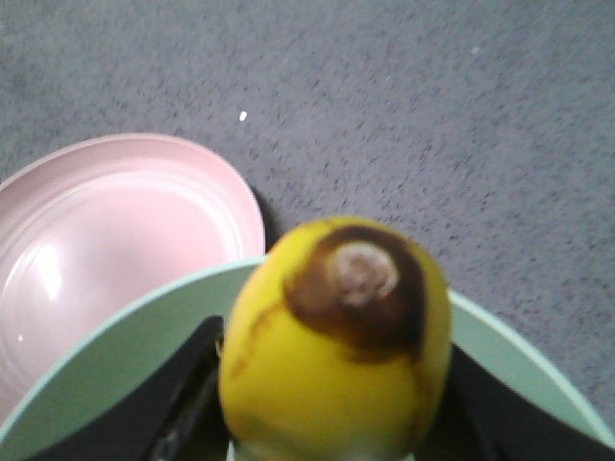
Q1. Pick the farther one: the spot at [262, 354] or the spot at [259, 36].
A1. spot at [259, 36]

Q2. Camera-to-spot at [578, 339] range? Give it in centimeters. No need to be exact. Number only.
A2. 24

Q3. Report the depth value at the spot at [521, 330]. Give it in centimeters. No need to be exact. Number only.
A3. 25

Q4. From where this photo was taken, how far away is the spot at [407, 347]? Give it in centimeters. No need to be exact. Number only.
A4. 7

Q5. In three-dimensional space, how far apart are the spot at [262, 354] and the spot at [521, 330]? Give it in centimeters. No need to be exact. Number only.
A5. 22

